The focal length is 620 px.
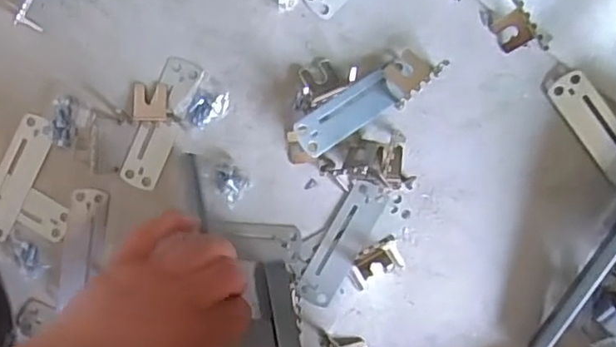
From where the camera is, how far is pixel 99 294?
0.330 meters

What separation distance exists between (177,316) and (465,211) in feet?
0.740

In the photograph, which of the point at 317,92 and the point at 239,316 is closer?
the point at 239,316

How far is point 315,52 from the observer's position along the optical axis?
44.2 cm

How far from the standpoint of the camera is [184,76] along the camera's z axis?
0.438 meters

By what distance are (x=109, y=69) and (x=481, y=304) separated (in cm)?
31.9

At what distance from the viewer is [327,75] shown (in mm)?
438

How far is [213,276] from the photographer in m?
0.353

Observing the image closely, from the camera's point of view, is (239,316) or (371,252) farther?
(371,252)

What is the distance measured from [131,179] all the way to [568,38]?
12.70 inches

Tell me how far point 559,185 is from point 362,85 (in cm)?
16.1

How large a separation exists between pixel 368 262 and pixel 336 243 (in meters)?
0.027

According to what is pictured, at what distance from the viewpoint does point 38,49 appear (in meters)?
0.431

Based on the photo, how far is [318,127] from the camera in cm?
42.4

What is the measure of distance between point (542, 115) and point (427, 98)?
8.1 centimetres

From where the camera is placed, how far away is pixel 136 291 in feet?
1.091

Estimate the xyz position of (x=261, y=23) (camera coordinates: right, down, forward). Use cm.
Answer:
(-3.4, -10.5, 43.8)

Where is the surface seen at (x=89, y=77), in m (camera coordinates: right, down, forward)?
(-0.156, -0.068, 0.434)

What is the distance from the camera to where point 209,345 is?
13.85 inches

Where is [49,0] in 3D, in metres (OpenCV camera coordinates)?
(-0.182, -0.121, 0.428)
